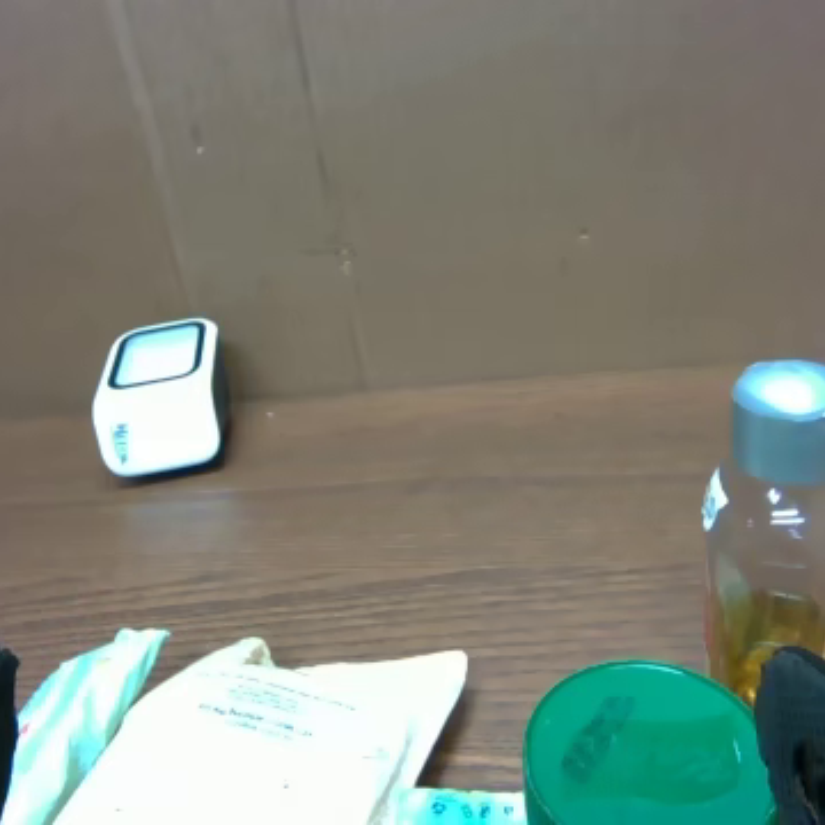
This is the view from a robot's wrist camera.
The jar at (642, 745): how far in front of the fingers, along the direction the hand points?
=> 67 millimeters from the fingertips.
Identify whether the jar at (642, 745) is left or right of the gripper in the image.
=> Right.
